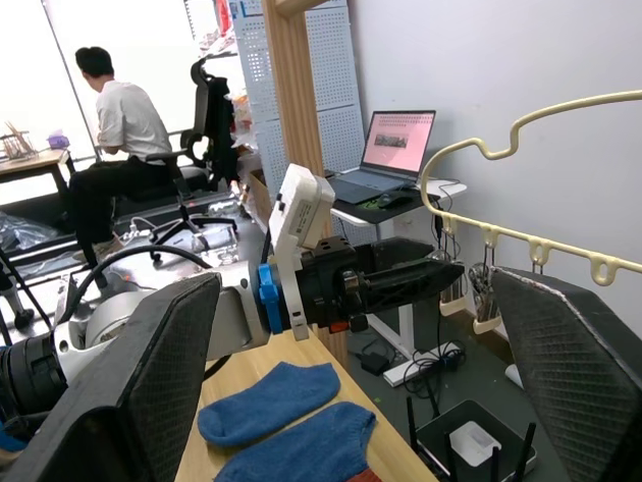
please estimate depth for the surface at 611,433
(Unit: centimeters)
6.3 centimeters.

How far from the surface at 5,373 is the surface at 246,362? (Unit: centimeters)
36.9 centimeters.

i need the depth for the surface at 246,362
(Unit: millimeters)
583 millimeters.

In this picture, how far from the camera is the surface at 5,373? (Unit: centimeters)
23.6 centimeters.

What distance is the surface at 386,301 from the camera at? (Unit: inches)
11.4 inches.

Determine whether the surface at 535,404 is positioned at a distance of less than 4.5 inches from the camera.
Yes.

